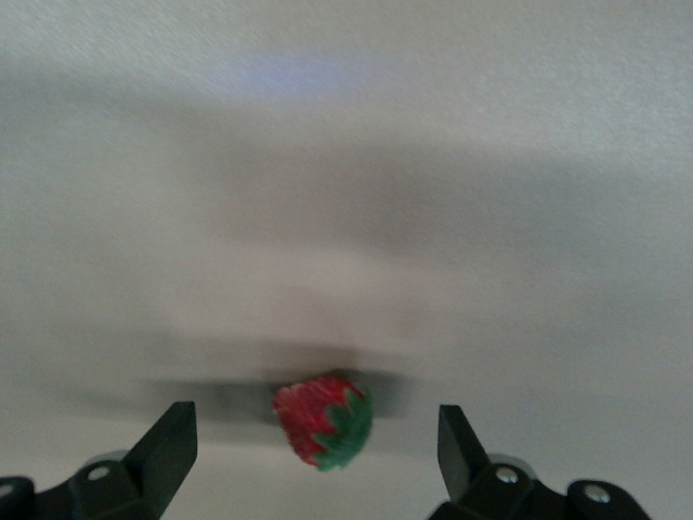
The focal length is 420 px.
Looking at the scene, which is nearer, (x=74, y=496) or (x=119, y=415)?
(x=74, y=496)

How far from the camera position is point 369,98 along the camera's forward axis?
0.127 meters

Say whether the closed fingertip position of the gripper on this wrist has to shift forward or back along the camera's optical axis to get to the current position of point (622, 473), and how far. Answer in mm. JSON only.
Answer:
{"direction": "forward", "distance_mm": 21}

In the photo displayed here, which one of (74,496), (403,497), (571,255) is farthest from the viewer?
(403,497)

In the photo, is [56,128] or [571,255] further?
[571,255]

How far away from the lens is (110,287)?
0.465 feet

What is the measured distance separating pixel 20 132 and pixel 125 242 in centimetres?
4.2

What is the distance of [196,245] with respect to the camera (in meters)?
0.139

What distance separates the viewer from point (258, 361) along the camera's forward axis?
0.154 meters

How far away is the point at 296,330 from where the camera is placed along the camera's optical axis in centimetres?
15.1

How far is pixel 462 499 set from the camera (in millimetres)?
93

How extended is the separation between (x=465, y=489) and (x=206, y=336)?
0.097 metres

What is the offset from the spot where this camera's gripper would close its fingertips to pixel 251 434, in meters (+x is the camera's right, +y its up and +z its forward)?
(-0.028, -0.009, 0.001)

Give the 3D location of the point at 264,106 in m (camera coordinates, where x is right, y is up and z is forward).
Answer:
(-0.026, 0.047, 0.126)

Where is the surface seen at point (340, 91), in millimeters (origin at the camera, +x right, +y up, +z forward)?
(-3, 51, 126)

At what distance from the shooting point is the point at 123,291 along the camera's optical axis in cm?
14.3

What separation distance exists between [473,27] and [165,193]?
107 mm

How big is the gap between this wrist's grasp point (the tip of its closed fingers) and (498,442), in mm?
76

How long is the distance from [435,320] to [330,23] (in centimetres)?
10.3

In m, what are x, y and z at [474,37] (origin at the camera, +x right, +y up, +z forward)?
(0.037, 0.067, 0.123)

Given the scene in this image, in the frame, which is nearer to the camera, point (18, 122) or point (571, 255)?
point (18, 122)

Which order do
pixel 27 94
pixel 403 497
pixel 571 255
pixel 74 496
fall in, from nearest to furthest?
1. pixel 74 496
2. pixel 27 94
3. pixel 571 255
4. pixel 403 497

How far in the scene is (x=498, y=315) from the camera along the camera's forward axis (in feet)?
0.507

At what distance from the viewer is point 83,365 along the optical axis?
0.151 meters

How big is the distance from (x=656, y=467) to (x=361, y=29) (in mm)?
216

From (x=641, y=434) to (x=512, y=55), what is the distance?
165 millimetres

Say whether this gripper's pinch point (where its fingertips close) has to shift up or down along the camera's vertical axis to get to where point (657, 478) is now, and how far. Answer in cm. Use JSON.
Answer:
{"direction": "down", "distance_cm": 3.7}
